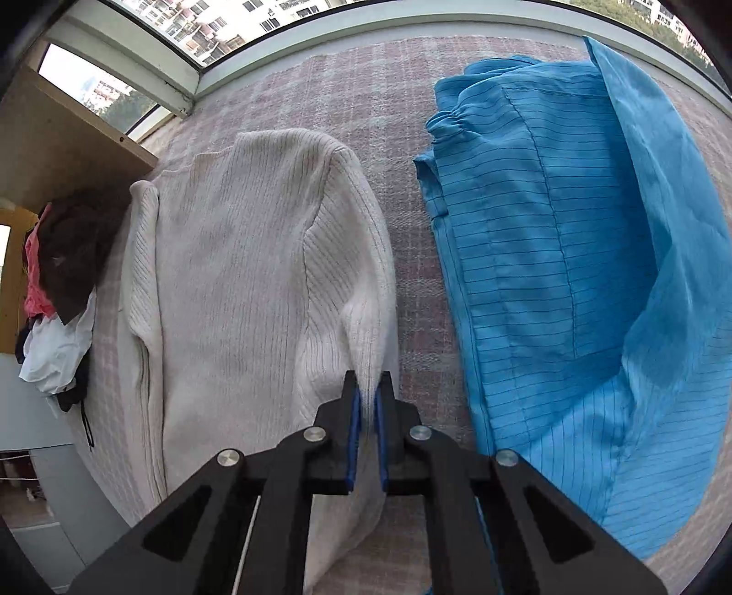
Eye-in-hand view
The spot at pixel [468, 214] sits 111 mm from the camera.
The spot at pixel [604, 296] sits 85 mm from the camera.
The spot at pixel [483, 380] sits 106 mm from the camera.
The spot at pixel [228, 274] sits 176 mm from the camera.
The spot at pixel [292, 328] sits 157 mm from the camera.
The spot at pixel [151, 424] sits 186 mm from the camera.
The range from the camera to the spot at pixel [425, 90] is 152 mm.
